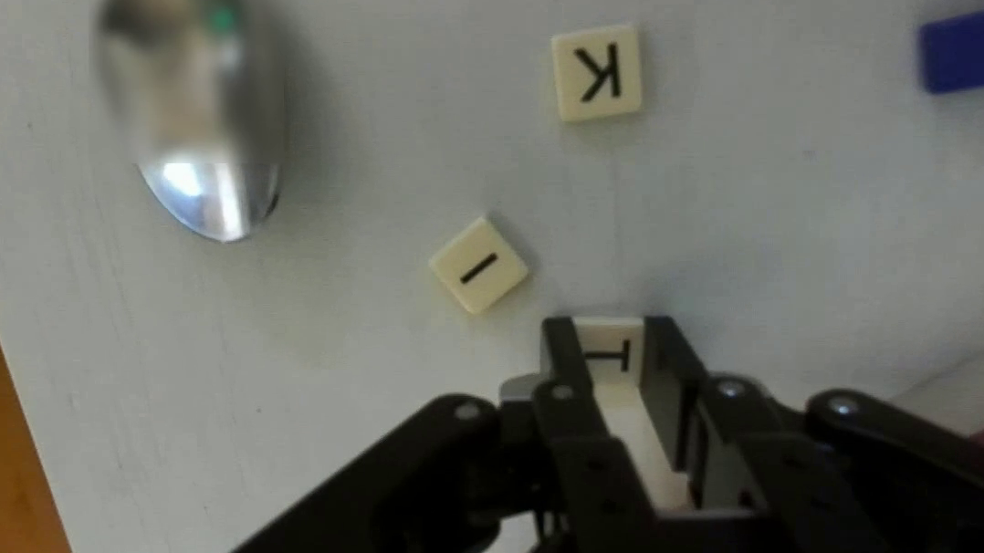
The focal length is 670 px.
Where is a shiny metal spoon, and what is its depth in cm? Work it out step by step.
Location: (191, 75)
Opposite edges: (123, 124), (277, 62)
Size in the image = sqrt((277 - 123)**2 + (124 - 62)**2) = 166 px
Real size ~ 3.5 cm
Distance = focal length * real size / size in the image = 670 * 3.5 / 166 = 14.1 cm
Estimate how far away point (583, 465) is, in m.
0.097
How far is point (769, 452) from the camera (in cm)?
10.0
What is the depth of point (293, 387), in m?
0.182
